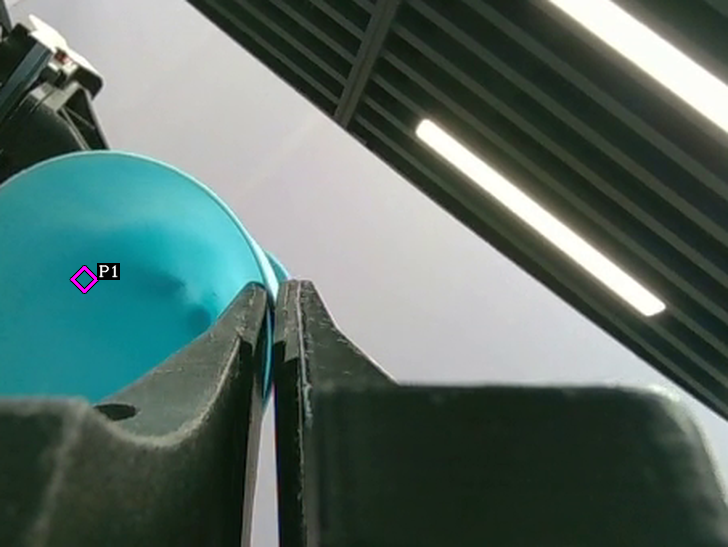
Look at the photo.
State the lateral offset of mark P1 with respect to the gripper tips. 5.1 centimeters to the left or so.
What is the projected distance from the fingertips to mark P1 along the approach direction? Estimated 1.3 centimeters.
